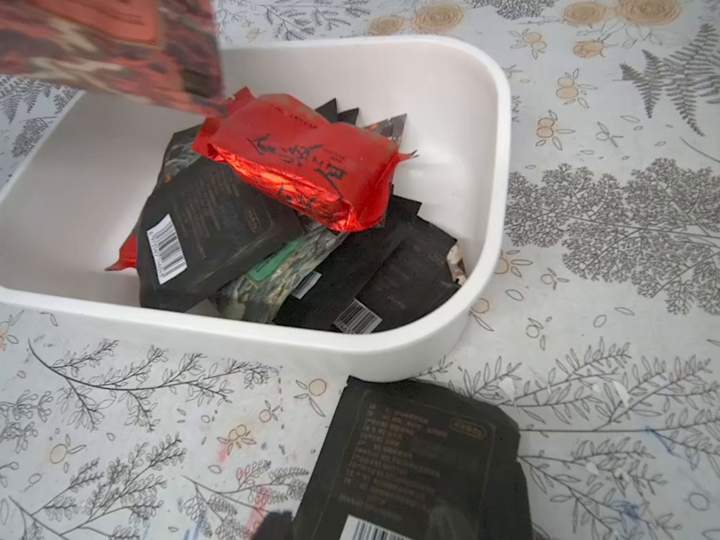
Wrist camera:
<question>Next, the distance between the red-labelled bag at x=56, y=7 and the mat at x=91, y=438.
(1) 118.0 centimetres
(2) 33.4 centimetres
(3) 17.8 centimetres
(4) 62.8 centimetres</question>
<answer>(3)</answer>
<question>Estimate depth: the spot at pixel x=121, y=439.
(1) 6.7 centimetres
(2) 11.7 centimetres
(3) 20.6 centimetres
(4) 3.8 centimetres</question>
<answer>(3)</answer>
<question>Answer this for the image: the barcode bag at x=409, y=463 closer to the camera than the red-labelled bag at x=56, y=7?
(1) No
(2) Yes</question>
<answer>(1)</answer>
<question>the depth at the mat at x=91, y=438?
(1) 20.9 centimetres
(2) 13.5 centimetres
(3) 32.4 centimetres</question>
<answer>(1)</answer>
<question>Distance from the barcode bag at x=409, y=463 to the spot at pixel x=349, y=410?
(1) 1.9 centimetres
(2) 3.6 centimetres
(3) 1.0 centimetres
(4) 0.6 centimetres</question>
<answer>(2)</answer>
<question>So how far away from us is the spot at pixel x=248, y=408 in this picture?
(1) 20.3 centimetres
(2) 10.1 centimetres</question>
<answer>(1)</answer>
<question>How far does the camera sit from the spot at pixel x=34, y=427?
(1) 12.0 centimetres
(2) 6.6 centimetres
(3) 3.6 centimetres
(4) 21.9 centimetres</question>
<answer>(4)</answer>
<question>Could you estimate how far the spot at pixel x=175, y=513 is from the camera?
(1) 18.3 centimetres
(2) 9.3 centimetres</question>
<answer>(1)</answer>
